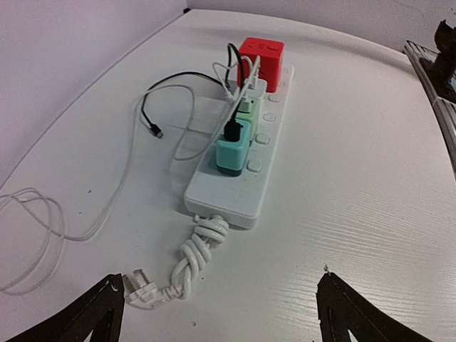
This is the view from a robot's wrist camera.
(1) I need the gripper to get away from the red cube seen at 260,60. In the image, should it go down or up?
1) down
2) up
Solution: 1
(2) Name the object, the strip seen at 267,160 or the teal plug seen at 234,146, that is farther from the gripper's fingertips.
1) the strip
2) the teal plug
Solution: 1
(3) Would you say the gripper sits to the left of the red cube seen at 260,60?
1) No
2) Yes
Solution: 2
